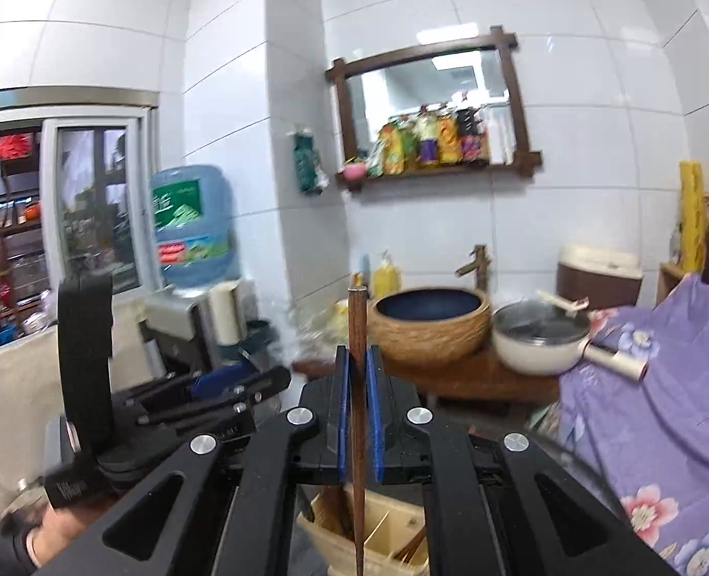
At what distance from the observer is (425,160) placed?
99.0 cm

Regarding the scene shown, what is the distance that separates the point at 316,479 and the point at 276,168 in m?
0.96

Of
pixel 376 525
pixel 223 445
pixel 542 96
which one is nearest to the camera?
pixel 223 445

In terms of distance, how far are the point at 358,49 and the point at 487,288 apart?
109.2cm

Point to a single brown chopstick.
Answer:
(357, 433)

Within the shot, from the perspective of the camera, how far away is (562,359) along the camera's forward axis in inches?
24.36

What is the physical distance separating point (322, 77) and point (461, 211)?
786mm

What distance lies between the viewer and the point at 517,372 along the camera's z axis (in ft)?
2.40

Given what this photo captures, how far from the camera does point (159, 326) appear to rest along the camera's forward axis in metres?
0.91

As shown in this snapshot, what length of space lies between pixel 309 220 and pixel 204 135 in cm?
54.3

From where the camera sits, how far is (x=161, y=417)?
0.434ft

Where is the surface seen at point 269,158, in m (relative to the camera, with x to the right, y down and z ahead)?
(-0.266, -0.400, 0.891)

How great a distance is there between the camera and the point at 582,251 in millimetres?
744

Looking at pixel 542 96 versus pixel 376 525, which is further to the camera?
pixel 542 96

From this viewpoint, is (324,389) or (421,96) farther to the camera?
(421,96)

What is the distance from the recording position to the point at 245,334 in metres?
0.90

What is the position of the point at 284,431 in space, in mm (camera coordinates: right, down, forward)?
(-18, 37, 74)

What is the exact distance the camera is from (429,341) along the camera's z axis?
791 mm
